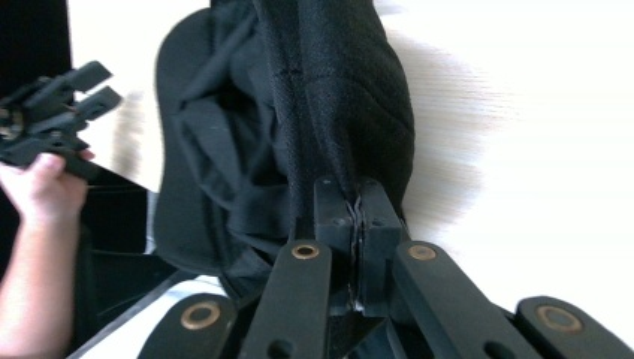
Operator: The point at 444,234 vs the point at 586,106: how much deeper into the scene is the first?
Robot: 1.9 in
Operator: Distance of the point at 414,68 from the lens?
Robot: 7.7 in
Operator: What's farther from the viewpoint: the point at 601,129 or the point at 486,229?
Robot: The point at 486,229
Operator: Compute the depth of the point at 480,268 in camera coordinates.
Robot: 7.6 in
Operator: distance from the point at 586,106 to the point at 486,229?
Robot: 3.1 in
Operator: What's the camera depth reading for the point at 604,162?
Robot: 6.0 in
